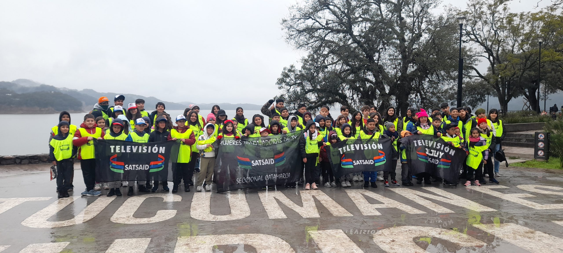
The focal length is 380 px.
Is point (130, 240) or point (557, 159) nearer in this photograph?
point (130, 240)

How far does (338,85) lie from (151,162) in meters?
13.5

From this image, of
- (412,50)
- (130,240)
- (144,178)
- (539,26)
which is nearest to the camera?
(130,240)

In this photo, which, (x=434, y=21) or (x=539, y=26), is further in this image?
(x=539, y=26)

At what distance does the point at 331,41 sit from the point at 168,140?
1416 centimetres

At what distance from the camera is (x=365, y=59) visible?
1930 centimetres

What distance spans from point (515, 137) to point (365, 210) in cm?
1388

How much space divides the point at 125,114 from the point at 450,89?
64.7ft

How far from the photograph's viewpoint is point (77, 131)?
7125 millimetres

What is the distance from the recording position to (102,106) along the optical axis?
8.84 m

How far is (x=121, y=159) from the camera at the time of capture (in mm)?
7242

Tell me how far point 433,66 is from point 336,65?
4915 millimetres

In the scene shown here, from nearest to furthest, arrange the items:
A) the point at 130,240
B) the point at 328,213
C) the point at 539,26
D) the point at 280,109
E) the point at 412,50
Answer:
the point at 130,240
the point at 328,213
the point at 280,109
the point at 412,50
the point at 539,26

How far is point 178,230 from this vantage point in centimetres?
493

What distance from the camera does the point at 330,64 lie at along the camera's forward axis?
65.6ft

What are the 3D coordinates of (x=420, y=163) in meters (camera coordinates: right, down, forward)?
(2.98, 0.78, 8.09)

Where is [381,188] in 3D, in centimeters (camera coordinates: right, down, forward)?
(207, 128, 783)

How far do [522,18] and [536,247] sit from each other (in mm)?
34545

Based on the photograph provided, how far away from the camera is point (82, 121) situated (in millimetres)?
7453

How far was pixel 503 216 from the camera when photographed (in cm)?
553

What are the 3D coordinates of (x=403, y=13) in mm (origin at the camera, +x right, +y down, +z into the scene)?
(6574, -6099, 20391)

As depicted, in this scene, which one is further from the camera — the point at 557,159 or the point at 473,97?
the point at 473,97

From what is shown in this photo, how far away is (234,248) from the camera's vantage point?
13.9ft
